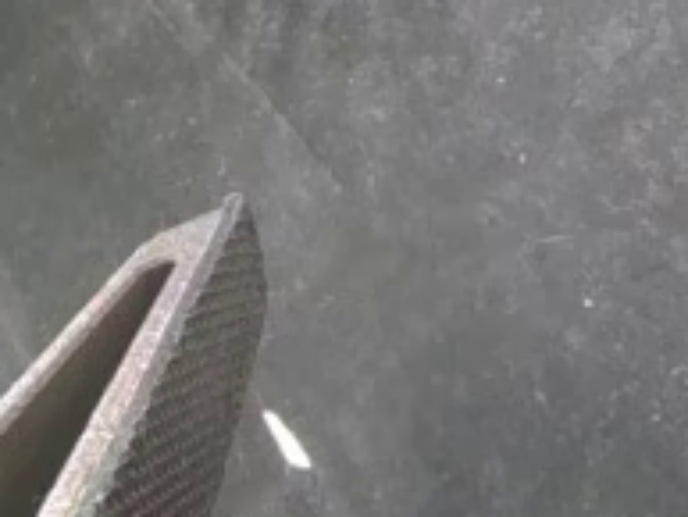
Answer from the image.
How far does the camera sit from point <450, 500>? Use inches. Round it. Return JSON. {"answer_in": 10}
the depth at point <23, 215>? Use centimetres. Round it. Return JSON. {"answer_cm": 34}
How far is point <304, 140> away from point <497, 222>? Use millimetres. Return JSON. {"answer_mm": 58}
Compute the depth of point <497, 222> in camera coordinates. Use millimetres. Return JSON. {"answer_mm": 259}
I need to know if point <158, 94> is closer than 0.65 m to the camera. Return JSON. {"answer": true}
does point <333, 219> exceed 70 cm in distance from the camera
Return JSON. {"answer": false}
